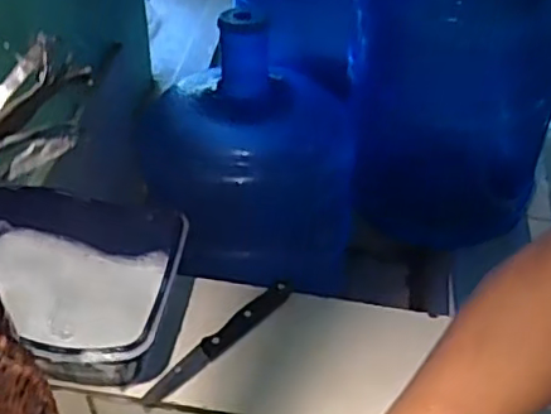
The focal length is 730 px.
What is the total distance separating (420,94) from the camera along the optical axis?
0.839m

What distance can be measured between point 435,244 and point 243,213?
0.288 metres

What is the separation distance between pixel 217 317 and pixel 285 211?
18.9 cm

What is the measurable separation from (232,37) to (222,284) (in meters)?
0.288

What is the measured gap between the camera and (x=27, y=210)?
2.195 feet

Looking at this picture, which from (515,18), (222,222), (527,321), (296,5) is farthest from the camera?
(296,5)

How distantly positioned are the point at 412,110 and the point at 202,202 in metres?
0.270

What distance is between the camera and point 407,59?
810mm

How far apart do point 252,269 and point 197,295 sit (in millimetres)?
172

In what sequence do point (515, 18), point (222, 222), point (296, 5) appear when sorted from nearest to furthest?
point (515, 18)
point (222, 222)
point (296, 5)

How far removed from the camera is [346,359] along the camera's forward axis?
64.7 centimetres

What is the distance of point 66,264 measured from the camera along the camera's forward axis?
0.665 m

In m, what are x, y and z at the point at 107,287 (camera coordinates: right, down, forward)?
(-0.154, 0.073, 0.668)

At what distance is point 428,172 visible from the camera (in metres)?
0.881

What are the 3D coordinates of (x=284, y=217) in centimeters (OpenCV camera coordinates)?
(1.0, 1.2, 82.5)

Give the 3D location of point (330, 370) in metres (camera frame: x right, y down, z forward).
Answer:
(0.048, 0.143, 0.637)

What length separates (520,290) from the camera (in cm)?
42.2

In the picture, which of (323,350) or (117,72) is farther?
(117,72)

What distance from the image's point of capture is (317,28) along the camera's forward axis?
1083 mm

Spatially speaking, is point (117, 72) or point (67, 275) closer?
point (67, 275)

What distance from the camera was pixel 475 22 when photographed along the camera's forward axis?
0.737 metres

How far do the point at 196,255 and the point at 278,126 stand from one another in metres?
0.175
